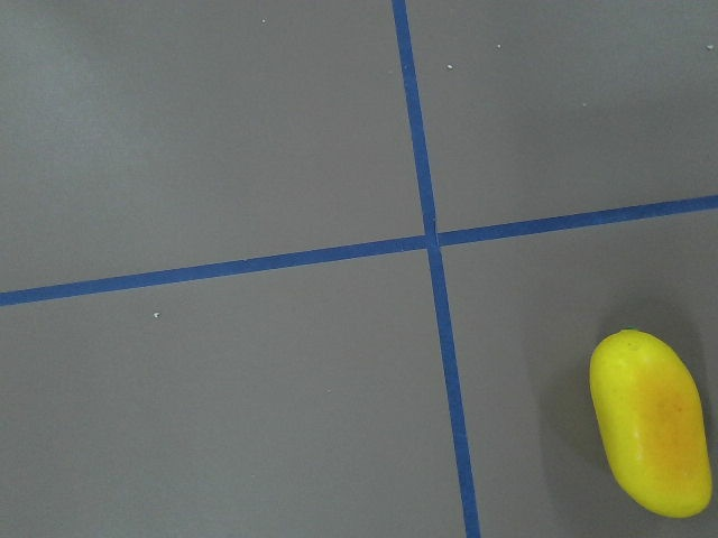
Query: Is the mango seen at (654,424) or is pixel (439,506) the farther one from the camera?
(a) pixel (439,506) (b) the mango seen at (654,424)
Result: a
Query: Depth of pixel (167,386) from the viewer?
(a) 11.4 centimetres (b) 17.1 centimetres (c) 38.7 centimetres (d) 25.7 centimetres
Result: c
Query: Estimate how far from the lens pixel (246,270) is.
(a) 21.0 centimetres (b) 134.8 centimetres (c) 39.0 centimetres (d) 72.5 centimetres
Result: c
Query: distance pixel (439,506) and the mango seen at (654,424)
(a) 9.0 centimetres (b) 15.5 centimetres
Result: b
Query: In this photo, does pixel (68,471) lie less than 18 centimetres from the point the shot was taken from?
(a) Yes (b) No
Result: b
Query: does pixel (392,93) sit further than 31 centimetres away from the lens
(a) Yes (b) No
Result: a
